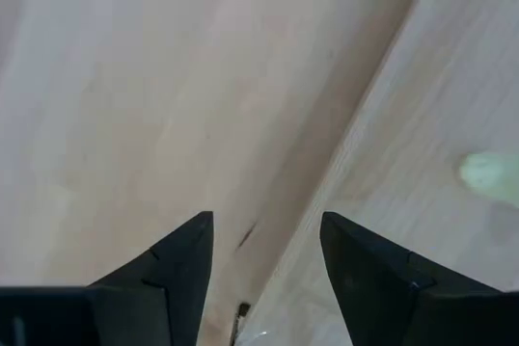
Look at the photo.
Query: left/right distance from the fingertips to the blurred bottle at (496, 178)
(Unit: millimeters)
Result: About 138 mm to the right, I think.
Query: In the direction the fingers point, how far is the blurred bottle at (496, 178) ahead of the jaws in millimeters?
Result: Approximately 70 mm.
